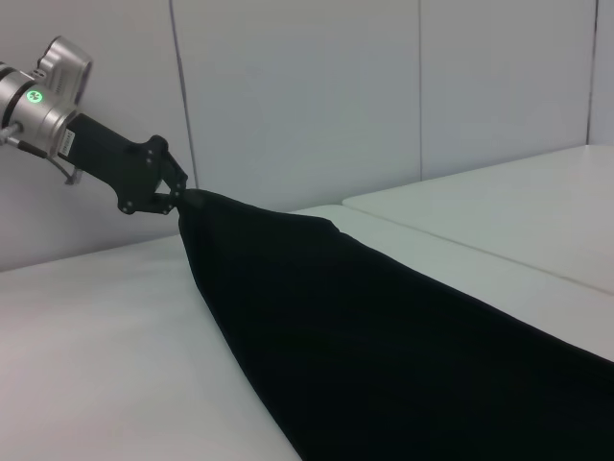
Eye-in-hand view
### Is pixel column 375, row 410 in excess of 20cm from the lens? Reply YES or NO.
YES.

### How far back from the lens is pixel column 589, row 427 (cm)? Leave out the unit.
32.9

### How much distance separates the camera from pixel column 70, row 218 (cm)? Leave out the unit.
73.0

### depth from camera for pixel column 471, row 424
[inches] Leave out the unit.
13.3

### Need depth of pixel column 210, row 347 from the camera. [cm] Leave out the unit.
46.3

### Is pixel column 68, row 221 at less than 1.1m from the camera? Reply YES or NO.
YES.

